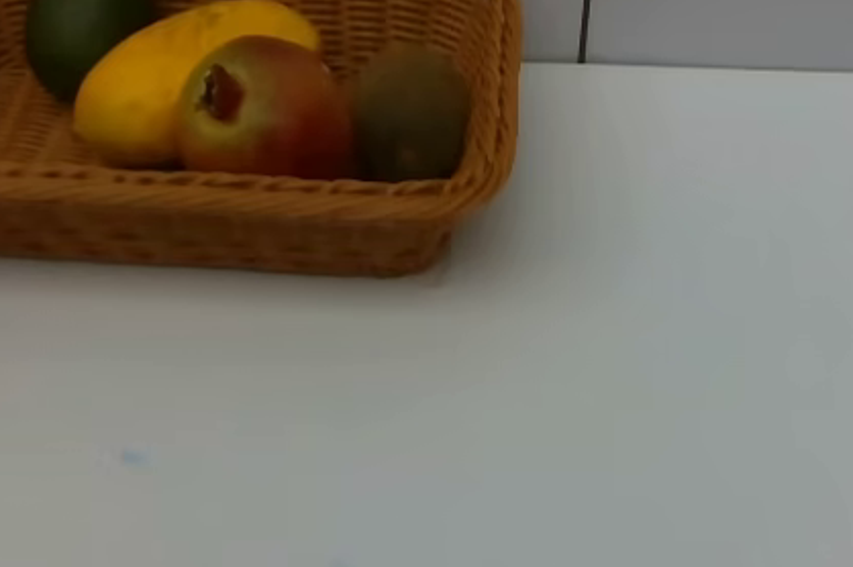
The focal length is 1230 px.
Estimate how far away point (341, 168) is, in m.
0.543
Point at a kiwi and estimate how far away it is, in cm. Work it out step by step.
Location: (409, 96)
Opposite edges: (354, 113), (468, 113)
Apparent span = 468 - 354 = 114 px
Real span ~ 5.2 cm
Distance = focal length * real span / apparent span = 1230 * 5.2 / 114 = 56.1 cm
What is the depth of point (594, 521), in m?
0.467
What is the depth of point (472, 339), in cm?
53.3
